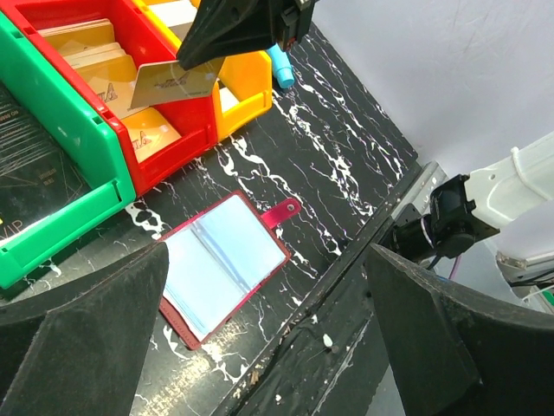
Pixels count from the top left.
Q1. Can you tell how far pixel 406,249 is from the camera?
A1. 507 millimeters

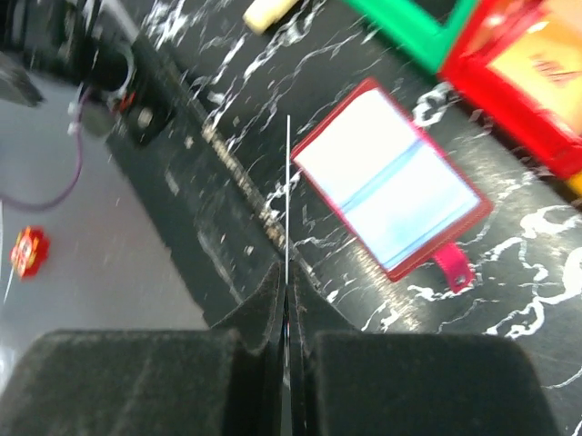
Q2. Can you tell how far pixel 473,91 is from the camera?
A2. 260 millimeters

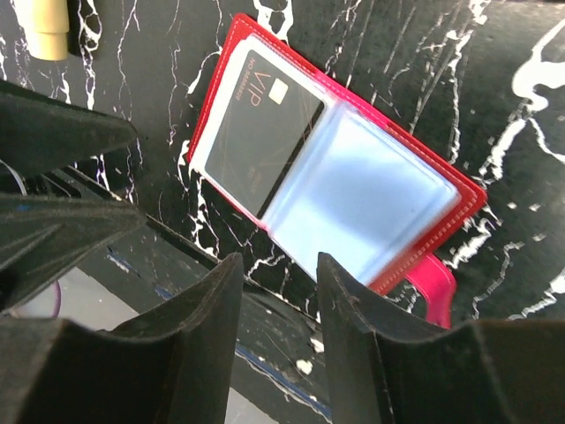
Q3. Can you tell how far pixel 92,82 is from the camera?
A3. 275 millimeters

